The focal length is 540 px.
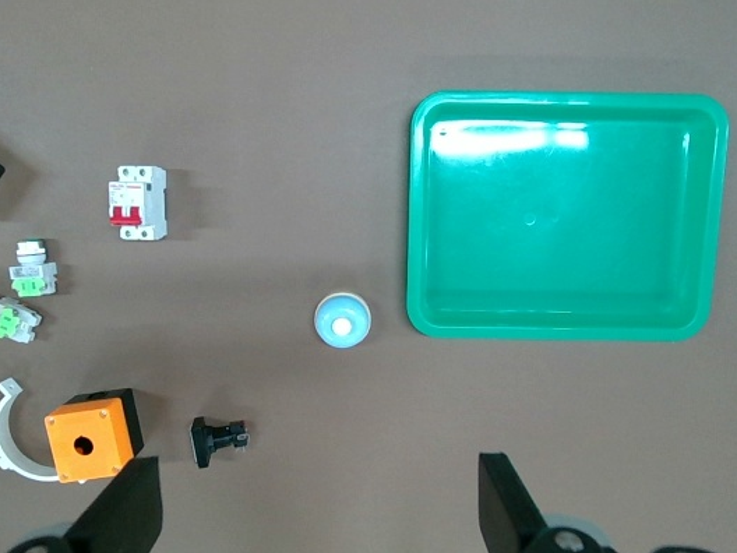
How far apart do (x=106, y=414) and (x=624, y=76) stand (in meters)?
0.67

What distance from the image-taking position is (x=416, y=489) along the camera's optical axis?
2.175ft

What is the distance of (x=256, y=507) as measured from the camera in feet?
2.18

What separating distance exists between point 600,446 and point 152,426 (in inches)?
21.27

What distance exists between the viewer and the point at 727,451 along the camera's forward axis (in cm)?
65.7

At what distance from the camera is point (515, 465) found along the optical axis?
25.92 inches

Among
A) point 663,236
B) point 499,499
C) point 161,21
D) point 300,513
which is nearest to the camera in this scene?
point 499,499

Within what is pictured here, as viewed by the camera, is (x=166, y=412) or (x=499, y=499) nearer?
(x=499, y=499)

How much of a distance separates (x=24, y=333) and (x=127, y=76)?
0.31 m

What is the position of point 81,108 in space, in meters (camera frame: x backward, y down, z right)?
(-0.587, -0.188, -0.320)

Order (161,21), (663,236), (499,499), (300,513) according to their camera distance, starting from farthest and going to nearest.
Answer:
(300,513) > (663,236) > (161,21) > (499,499)

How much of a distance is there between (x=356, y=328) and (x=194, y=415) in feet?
0.75

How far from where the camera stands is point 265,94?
0.59 m

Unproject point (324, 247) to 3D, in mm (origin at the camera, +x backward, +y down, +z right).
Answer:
(-615, -33, -50)

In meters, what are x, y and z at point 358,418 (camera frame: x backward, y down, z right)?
(-0.648, 0.169, -0.013)

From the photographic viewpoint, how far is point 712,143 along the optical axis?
1.891 feet

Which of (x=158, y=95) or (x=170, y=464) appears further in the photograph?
(x=170, y=464)

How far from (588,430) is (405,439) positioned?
8.61 inches

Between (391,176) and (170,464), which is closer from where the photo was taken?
(391,176)

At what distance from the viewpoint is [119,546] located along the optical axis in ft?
0.40

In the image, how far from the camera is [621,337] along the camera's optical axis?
60.9cm

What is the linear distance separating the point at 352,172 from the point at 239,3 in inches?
8.58

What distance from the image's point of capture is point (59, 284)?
0.62 metres
